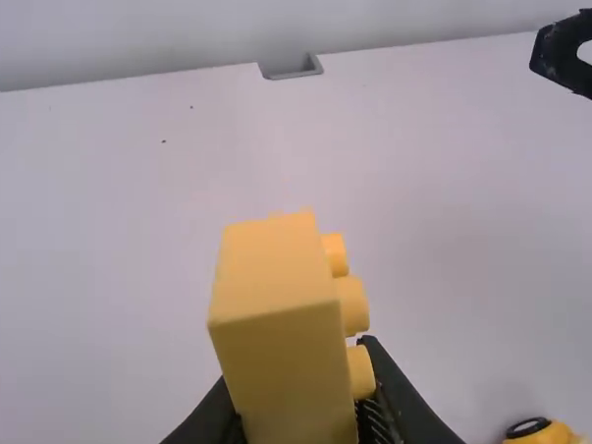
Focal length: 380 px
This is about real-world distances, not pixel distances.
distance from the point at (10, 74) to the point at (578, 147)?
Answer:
22.5 inches
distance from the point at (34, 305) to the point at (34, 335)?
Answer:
0.8 inches
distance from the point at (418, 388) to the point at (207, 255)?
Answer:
6.9 inches
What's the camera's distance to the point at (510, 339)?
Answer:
10.9 inches
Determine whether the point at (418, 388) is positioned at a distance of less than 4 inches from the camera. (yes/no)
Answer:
No
